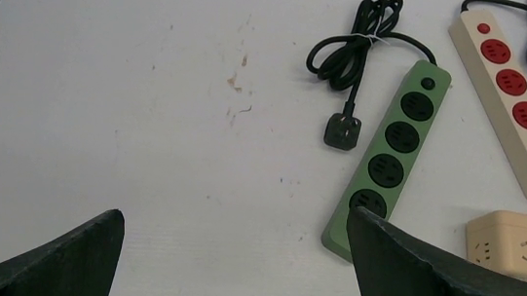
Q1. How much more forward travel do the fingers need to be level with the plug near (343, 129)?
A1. 203 mm

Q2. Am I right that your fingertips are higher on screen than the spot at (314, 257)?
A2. Yes

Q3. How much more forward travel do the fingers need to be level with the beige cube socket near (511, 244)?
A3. 77 mm

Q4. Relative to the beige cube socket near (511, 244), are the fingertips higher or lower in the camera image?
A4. Higher

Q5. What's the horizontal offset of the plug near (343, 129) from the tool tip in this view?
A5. 100 mm right

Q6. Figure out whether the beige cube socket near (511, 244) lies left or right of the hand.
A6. Right

